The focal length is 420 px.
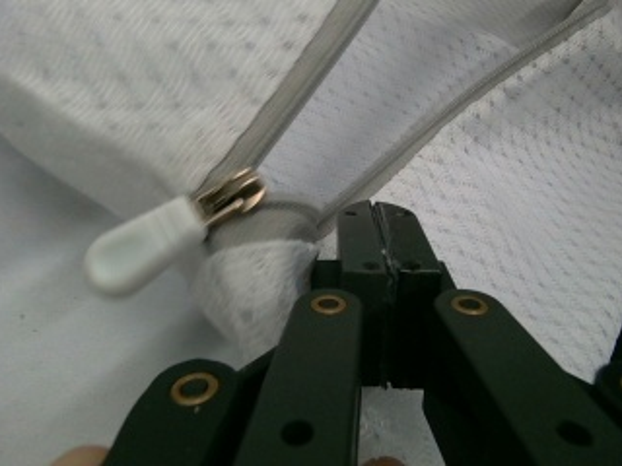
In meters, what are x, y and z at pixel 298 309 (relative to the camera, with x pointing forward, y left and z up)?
(0.072, 0.002, -0.013)

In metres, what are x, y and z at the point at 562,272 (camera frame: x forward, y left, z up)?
(0.118, -0.073, -0.012)

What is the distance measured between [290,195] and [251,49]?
0.044m

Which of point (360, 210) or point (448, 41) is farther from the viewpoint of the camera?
point (448, 41)

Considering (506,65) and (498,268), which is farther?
(506,65)

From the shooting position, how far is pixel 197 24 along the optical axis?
0.366 feet

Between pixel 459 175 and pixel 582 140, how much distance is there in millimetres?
72

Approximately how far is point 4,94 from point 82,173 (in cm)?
2.6

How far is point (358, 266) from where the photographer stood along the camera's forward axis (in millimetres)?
81

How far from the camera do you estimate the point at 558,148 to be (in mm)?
155

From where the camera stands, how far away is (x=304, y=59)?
0.123m

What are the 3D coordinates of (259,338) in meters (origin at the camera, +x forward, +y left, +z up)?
(0.090, 0.011, -0.022)

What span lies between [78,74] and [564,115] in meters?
0.165

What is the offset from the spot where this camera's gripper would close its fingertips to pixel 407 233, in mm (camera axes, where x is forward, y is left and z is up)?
(-19, -6, 2)

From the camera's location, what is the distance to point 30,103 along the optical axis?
9.5 cm

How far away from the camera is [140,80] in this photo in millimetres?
103

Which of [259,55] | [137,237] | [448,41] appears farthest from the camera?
[448,41]

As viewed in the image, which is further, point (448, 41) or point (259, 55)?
point (448, 41)

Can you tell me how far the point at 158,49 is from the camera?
10.4 cm

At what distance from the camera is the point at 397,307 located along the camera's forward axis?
0.080 meters

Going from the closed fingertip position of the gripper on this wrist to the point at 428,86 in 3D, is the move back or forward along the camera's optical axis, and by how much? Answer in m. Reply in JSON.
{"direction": "forward", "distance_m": 0.039}

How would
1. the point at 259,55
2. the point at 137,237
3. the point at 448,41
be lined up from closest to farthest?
the point at 137,237 → the point at 259,55 → the point at 448,41

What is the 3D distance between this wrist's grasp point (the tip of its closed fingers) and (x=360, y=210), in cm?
1.1

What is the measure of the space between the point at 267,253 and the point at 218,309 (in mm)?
16

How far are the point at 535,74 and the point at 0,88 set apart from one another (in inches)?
6.66

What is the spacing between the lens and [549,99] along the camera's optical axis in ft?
0.520

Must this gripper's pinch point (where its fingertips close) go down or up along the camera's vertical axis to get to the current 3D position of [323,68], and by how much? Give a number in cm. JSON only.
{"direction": "up", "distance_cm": 5.3}
